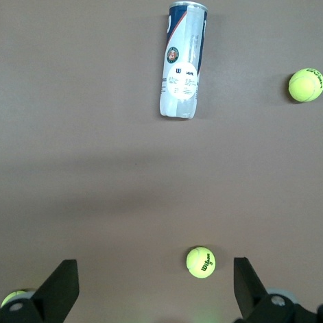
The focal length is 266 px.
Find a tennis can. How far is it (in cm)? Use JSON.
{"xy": [184, 61], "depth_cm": 49.9}
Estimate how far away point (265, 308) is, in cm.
10.1
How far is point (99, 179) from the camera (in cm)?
61.2
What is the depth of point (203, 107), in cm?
58.3
